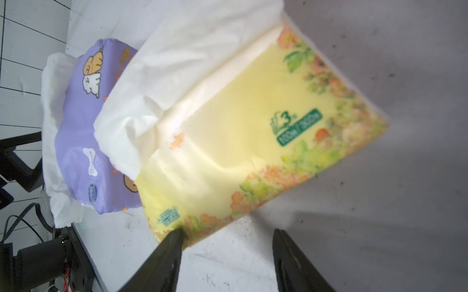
- If the camera may only move in a straight line, which of the purple pack at 83,141 or the yellow pack at 240,141 is the shorter trip to bump?
[a] the yellow pack [b] the purple pack
- a
- If the aim is to nudge the yellow pack at 240,141 so it ends up further from the purple pack at 83,141, should the gripper contact the yellow pack at 240,141 on its right or left side from the camera's perspective?
[a] right [b] left
- b
- If the purple pack at 83,141 rolls and bumps the yellow pack at 240,141, does the yellow pack at 240,141 get pushed left or right as the camera sees it?
[a] left [b] right
- b
- Which of the yellow pack at 240,141 or the purple pack at 83,141 could a straight wire from the camera reach using the shorter length?
[a] the yellow pack [b] the purple pack
- a
